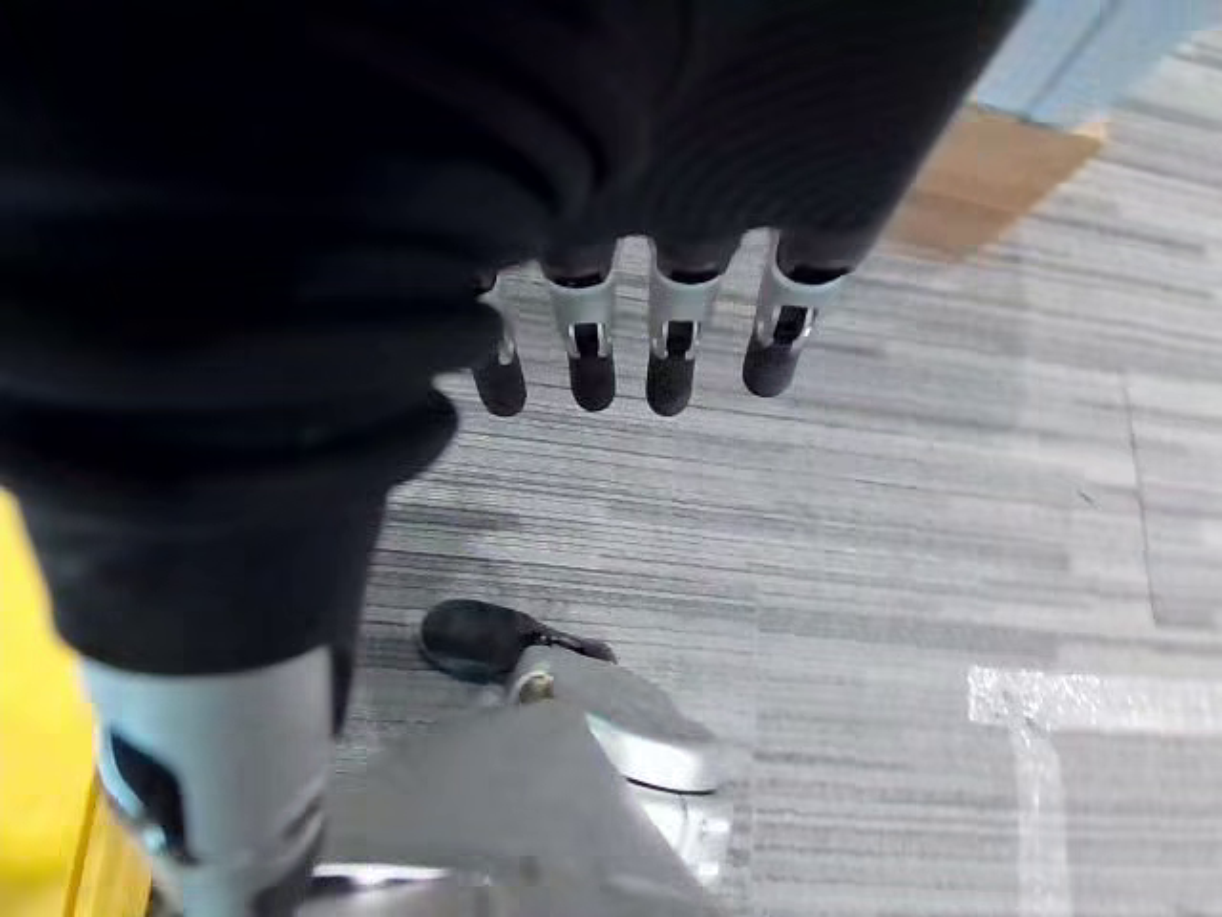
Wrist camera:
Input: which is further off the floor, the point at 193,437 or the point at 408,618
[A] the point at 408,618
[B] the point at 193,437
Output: B
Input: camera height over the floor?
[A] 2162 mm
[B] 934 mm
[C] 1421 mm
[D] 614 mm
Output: D
